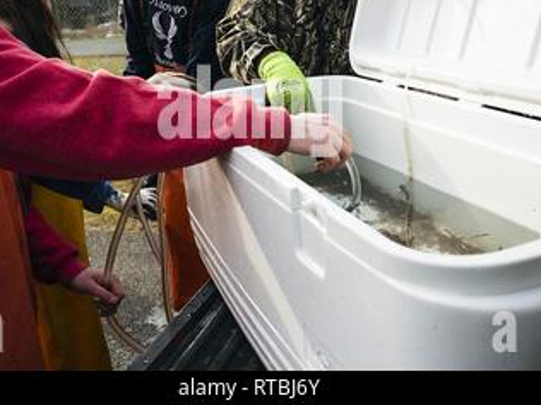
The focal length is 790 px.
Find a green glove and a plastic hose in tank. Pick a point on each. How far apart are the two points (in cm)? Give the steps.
Green glove: pixel (285, 84), depth ≈ 192.1 cm
Plastic hose in tank: pixel (355, 185), depth ≈ 201.4 cm
Difference across the image ≈ 31.0 cm
Depth difference = 201.4 - 192.1 = 9.3 cm
Total distance = √(difference across the image² + depth difference²) = √(31.0² + 9.3²) = 32.4 cm
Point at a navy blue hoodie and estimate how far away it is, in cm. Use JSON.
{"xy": [177, 12], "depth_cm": 255.6}
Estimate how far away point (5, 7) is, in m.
2.06
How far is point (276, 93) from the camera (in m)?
1.92
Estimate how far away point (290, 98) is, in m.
1.92
